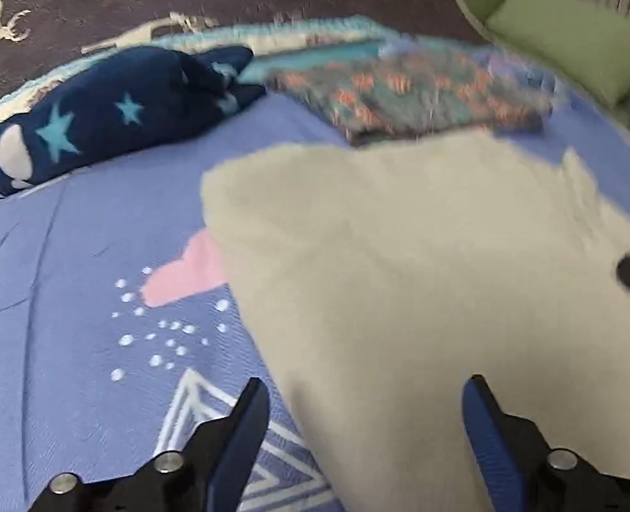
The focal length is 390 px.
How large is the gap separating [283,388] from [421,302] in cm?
7.1

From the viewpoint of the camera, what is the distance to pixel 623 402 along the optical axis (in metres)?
0.13

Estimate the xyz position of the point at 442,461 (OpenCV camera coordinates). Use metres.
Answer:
(0.042, 0.070, 0.117)

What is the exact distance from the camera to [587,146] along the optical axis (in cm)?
35.5

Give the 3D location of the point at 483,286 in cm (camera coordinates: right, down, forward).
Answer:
(7.9, 1.4, 17.4)

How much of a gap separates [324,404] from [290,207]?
0.11 metres

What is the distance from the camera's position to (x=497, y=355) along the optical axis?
14.9 centimetres

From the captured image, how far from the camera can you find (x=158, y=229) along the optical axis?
0.756ft

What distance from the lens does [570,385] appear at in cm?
13.6

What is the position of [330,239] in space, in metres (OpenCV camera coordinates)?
(0.007, -0.008, 0.197)

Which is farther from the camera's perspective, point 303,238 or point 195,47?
point 195,47

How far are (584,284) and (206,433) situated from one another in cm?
19.1

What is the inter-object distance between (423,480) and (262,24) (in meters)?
0.89

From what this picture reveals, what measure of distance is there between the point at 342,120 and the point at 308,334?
176mm

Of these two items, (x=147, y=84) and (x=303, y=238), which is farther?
(x=147, y=84)

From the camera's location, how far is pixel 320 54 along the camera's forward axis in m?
0.67

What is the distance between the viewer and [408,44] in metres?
0.62

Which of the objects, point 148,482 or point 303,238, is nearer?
point 148,482

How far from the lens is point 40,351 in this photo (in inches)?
6.63

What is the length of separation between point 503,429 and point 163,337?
151mm

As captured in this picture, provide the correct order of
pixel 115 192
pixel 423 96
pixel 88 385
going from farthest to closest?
pixel 423 96
pixel 115 192
pixel 88 385

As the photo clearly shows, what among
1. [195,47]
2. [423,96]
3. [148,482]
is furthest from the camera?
[195,47]

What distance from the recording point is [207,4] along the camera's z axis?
0.78 meters
